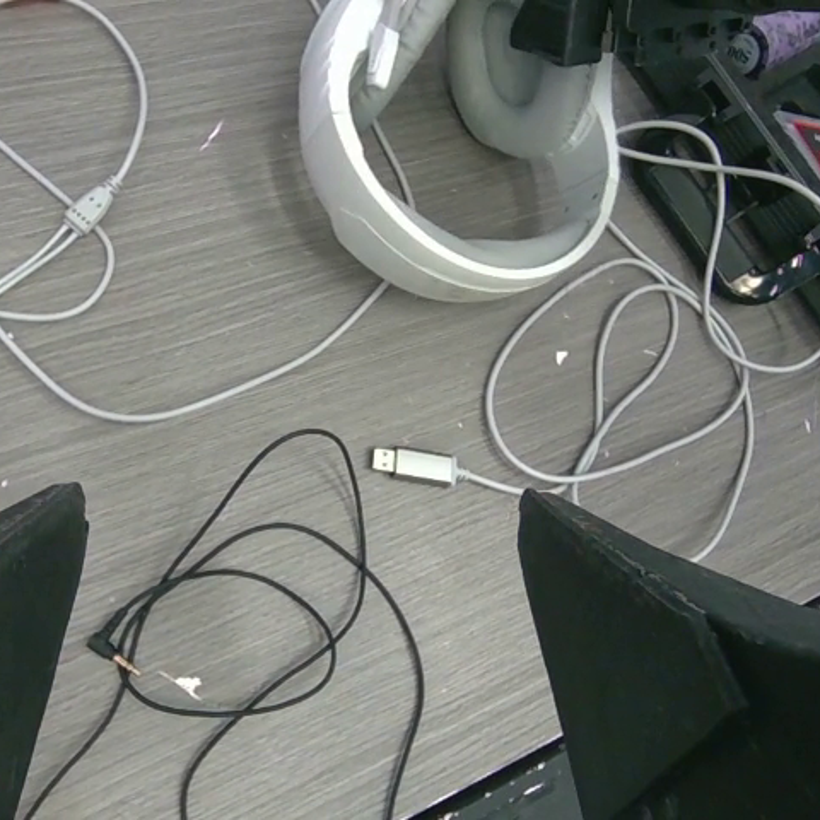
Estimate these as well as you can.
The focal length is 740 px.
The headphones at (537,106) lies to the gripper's right.
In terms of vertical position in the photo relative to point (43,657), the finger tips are further up.
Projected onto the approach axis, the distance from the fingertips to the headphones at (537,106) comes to 31.4 cm.
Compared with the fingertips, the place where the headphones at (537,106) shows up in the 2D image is higher.
